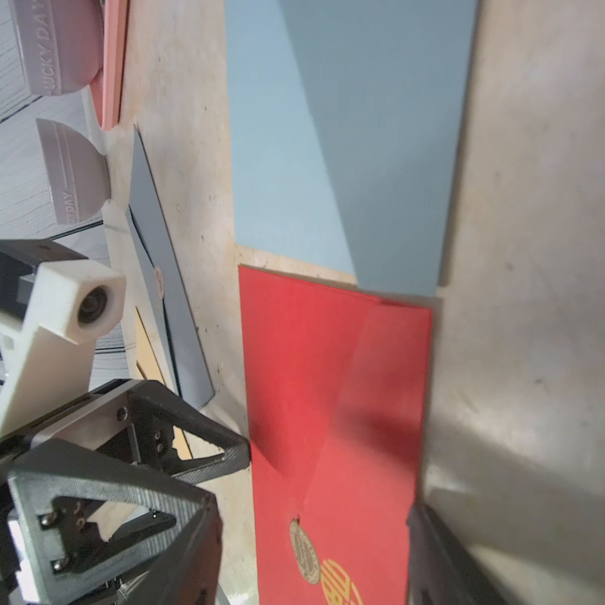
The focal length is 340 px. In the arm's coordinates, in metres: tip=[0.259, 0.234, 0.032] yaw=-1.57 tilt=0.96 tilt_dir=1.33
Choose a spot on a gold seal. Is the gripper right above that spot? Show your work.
Gold seal: at (307, 559)
Spot straight below the gripper: (369, 484)
Error right in the image ≈ -0.035 m
Error up in the image ≈ -0.060 m
Image right, in the arm's axes = (cos(yaw), sin(yaw)) = (cos(-1.57), sin(-1.57)) = (0.001, -1.000)
Image up, in the arm's axes = (-sin(yaw), cos(yaw)) = (1.000, 0.001)
Move = error right * image right + error up * image up = -0.035 * (0.001, -1.000) + (-0.060) * (1.000, 0.001) = (-0.060, 0.035) m
Target = tip + move = (0.259, 0.234) + (-0.060, 0.035) = (0.199, 0.269) m
Distance to move = sqrt((-0.060)^2 + 0.035^2) = 0.069 m
Lined up (within 0.02 m)? 0.069 >= 0.02, so no
